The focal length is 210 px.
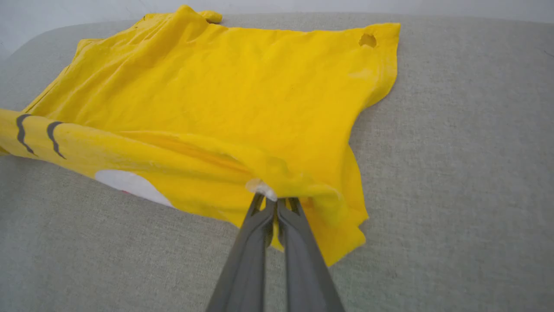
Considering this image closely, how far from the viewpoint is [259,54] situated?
0.817 ft

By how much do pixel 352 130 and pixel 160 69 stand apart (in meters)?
0.231

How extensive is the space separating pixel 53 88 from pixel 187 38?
0.593 feet

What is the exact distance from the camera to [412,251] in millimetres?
142

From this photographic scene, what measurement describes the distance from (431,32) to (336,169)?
0.786 feet

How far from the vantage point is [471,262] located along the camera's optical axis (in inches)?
5.30

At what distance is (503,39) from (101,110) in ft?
1.566

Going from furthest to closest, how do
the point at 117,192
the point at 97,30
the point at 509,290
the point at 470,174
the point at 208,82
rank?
1. the point at 97,30
2. the point at 208,82
3. the point at 117,192
4. the point at 470,174
5. the point at 509,290

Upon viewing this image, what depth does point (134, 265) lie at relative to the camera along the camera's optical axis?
164 millimetres

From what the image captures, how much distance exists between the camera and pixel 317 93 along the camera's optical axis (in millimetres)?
207

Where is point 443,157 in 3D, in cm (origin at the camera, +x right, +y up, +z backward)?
(13.4, -0.1, -16.8)

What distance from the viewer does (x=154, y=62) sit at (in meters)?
0.262

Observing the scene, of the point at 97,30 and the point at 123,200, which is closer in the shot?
the point at 123,200

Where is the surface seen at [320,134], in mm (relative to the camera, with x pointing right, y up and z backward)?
(37, 18, -180)

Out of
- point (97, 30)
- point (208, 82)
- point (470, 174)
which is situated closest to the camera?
point (470, 174)

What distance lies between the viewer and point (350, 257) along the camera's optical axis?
0.478 ft

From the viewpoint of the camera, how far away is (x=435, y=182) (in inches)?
6.29

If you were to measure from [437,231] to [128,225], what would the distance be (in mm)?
238

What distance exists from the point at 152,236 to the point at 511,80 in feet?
1.202

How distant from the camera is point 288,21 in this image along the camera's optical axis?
303 millimetres

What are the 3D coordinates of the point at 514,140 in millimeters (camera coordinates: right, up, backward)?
(200, 13, -170)

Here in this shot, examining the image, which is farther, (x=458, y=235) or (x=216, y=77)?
(x=216, y=77)

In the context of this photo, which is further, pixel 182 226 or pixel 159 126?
pixel 159 126
